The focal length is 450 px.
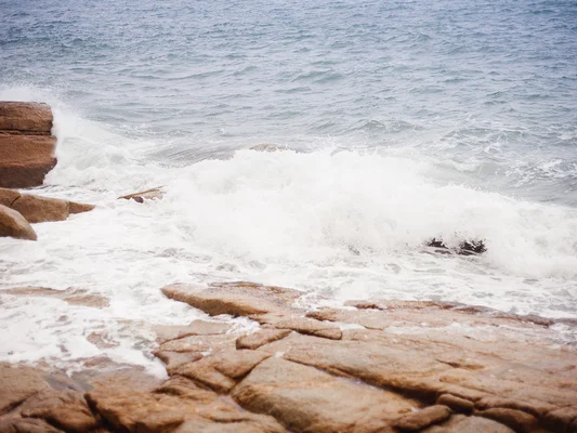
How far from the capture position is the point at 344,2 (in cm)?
3639

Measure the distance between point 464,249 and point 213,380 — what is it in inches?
189

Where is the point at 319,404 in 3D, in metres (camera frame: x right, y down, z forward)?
(0.22, 1.32, 3.18)

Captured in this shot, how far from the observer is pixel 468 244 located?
22.9ft

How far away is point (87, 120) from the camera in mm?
14939

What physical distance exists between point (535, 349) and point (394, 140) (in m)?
9.28

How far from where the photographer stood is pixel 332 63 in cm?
2088

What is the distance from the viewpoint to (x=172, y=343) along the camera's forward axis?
423 centimetres

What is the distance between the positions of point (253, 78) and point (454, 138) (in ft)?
34.1

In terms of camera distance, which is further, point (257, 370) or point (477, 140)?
point (477, 140)

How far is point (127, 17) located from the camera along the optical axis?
37.2m

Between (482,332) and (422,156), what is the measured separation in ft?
25.1

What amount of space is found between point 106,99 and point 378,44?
14.0 meters

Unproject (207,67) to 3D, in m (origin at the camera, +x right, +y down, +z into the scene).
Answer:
(-3.99, -7.32, 22.30)

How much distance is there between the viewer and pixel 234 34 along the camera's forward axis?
94.4ft

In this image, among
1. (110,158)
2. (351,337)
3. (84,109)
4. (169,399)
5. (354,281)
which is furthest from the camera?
(84,109)

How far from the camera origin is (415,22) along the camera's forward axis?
1088 inches

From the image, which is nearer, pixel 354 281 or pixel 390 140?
pixel 354 281

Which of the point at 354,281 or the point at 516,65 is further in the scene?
the point at 516,65

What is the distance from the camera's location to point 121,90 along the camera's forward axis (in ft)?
62.7

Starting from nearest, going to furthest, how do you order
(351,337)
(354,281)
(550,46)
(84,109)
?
(351,337) < (354,281) < (84,109) < (550,46)

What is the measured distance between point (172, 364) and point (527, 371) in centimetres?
290

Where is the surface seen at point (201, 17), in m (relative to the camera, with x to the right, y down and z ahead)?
(-6.74, -15.47, 35.31)
